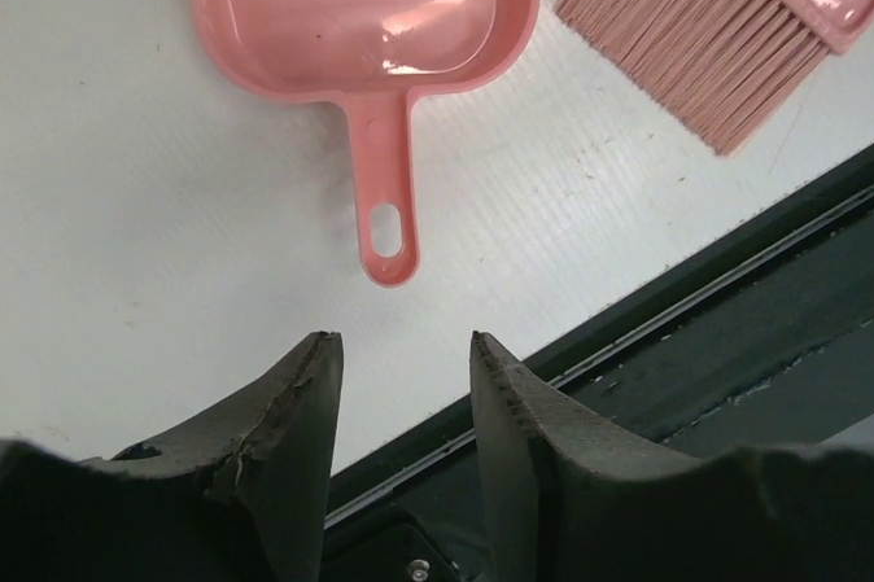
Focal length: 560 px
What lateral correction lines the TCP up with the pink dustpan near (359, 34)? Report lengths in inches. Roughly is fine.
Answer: 1 left
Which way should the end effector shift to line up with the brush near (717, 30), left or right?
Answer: right
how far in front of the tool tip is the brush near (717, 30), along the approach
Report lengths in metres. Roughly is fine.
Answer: 0.18
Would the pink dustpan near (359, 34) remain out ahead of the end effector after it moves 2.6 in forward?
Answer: Yes
